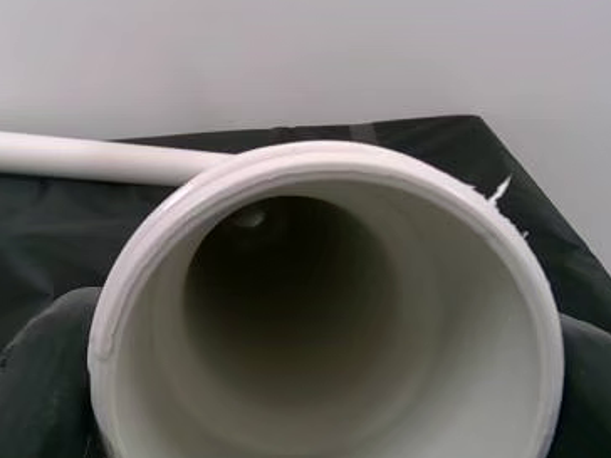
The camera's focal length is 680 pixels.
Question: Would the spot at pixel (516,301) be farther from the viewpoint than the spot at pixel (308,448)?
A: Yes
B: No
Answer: B: No

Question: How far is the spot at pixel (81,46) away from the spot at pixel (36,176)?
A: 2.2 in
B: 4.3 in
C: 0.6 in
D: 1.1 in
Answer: B: 4.3 in

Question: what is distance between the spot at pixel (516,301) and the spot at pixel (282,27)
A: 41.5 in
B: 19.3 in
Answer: B: 19.3 in

